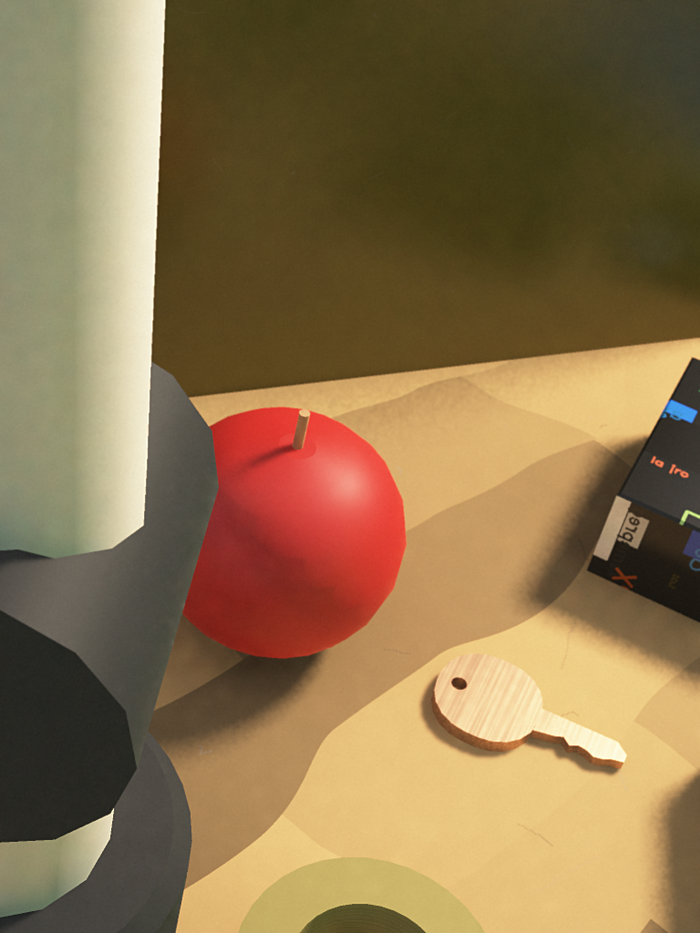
Which one is more distant from the lens: the key at column 509, row 711 or the spot at pixel column 527, row 310?
Answer:
spot at pixel column 527, row 310
Camera distance of the spot at pixel column 419, row 220 in metres?
Answer:
0.446
What's the camera's distance to the spot at pixel column 665, row 602 in metres?
Answer:
0.431
As seen in the photo, which lies farther from the camera: the spot at pixel column 154, row 382 or the spot at pixel column 474, row 132?
Answer:
spot at pixel column 474, row 132
depth from camera for the spot at pixel column 136, row 645
Answer in metres.
Answer:
0.239
Under 0.8 m from the camera, the spot at pixel column 503, row 908? (yes/no)
Answer:
yes
